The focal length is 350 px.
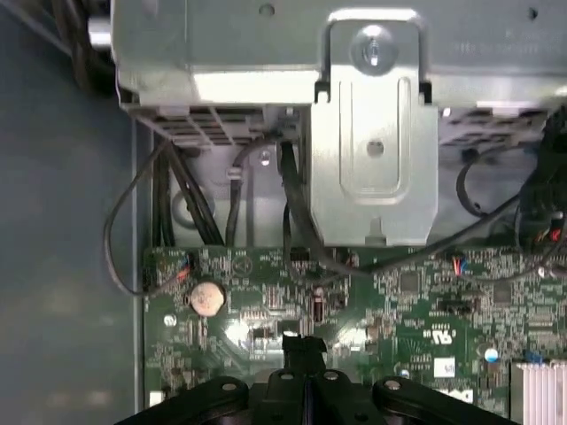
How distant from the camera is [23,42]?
0.120 metres

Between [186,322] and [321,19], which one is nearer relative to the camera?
[321,19]

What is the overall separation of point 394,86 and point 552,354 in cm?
20.4

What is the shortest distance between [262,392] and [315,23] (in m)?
0.131

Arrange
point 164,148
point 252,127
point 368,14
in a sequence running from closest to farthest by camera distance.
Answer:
point 368,14 → point 252,127 → point 164,148

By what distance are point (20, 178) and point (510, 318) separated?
10.40 inches

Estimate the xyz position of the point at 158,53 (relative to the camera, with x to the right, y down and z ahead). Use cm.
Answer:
(-4.7, -6.2, 13.2)

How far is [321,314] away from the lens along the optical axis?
204 mm

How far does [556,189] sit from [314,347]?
125mm

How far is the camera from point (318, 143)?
133mm

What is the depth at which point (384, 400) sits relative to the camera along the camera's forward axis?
0.330 ft

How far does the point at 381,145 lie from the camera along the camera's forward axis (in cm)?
13.3

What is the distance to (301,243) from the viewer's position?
0.221m

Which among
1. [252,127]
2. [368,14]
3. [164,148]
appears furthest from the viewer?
[164,148]

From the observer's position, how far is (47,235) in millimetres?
132

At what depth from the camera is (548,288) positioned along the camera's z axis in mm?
218

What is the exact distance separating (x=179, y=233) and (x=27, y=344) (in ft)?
0.389

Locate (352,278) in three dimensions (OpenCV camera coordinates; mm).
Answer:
(43, 37, 216)

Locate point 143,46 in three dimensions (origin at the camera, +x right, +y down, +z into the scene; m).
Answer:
(-0.052, -0.065, 0.131)

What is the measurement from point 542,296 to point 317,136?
19.0 centimetres

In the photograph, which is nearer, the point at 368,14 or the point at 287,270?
the point at 368,14

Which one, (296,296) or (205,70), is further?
(296,296)

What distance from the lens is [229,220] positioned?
22.7 centimetres
